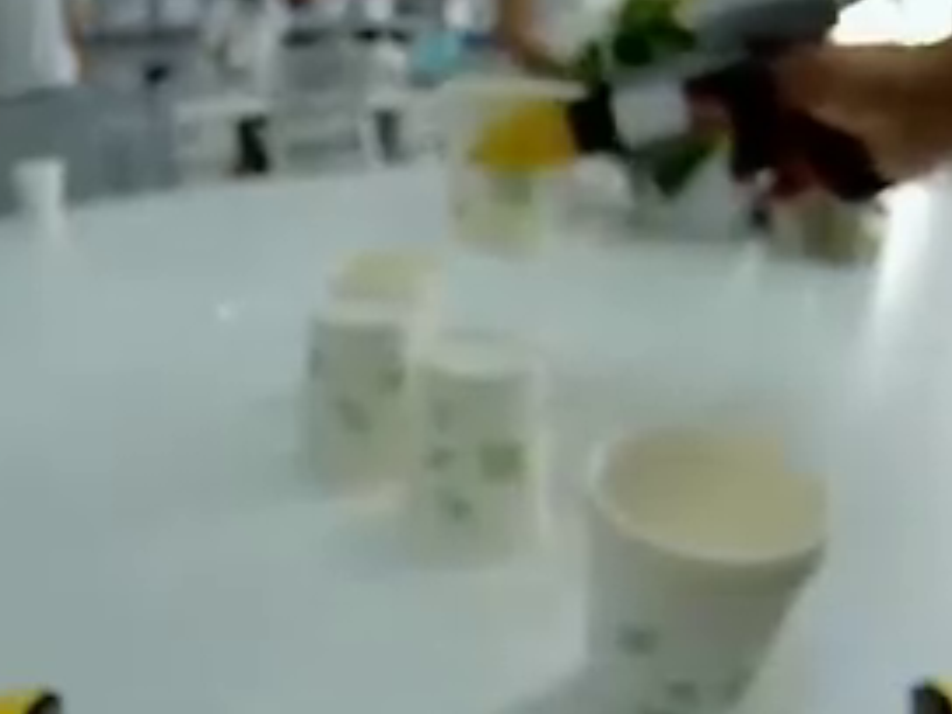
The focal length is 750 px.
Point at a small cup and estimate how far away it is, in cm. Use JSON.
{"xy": [358, 341], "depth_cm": 34.2}
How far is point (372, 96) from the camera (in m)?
3.17
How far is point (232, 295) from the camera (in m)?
0.63
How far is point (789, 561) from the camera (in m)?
0.18
